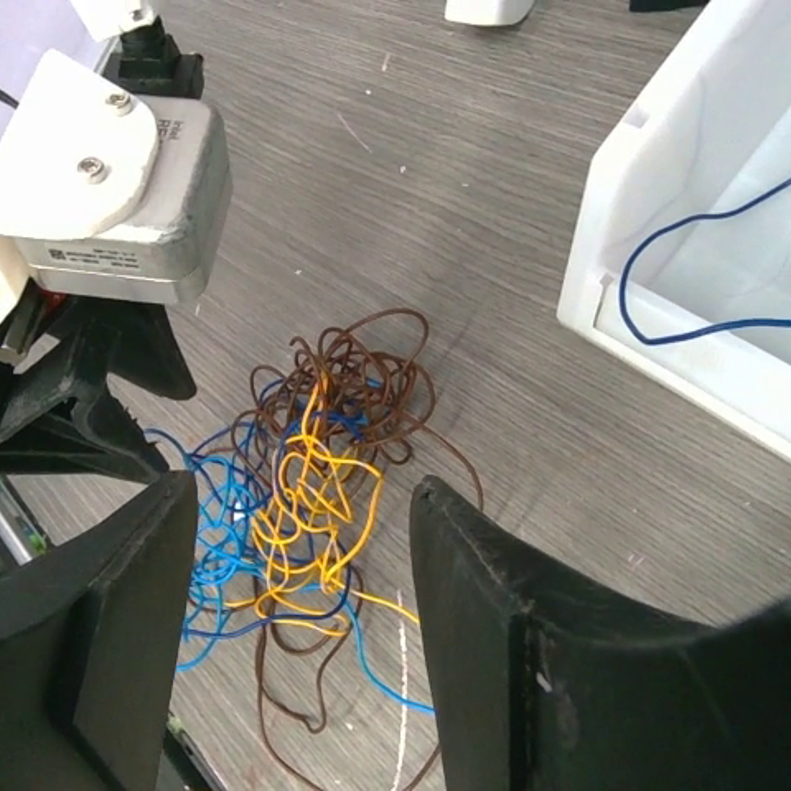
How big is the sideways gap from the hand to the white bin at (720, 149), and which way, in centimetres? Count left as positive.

-14.2

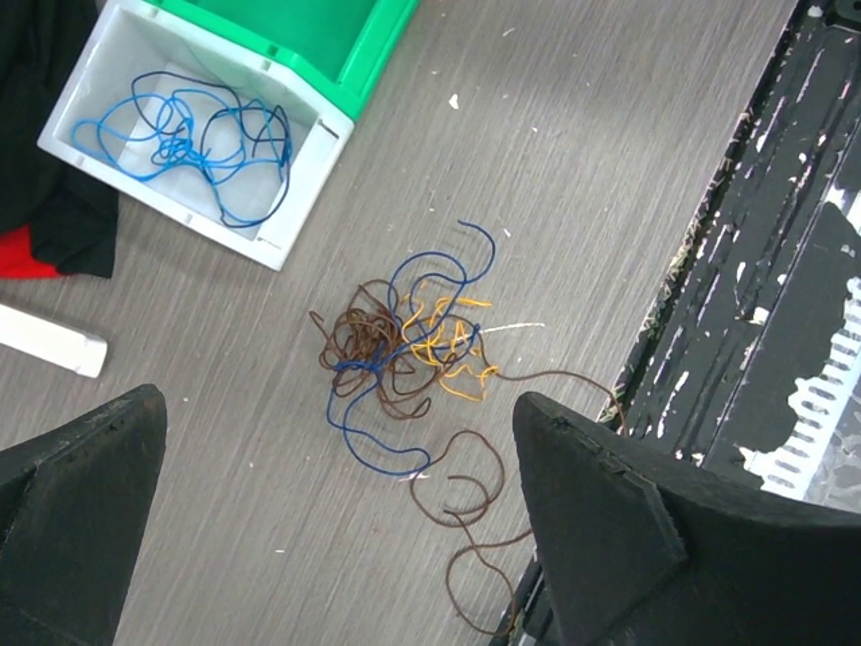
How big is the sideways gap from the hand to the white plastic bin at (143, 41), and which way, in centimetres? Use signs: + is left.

+14.6

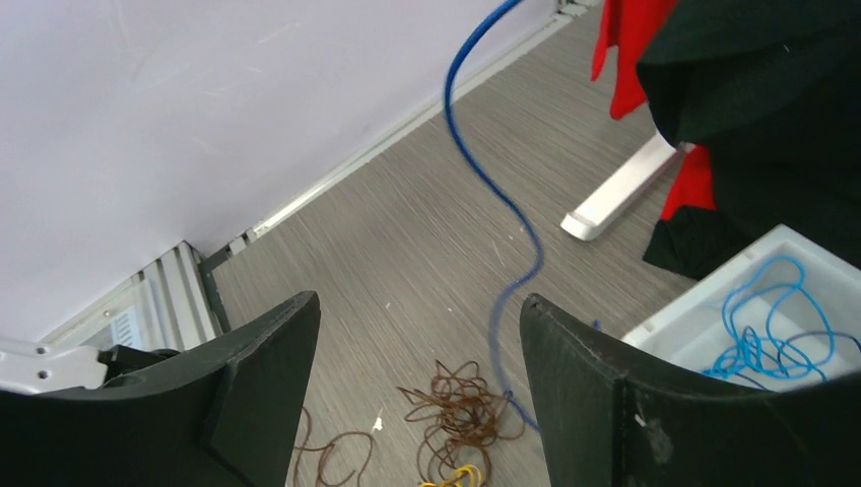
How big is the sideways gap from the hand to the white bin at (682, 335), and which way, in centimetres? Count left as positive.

-19.8

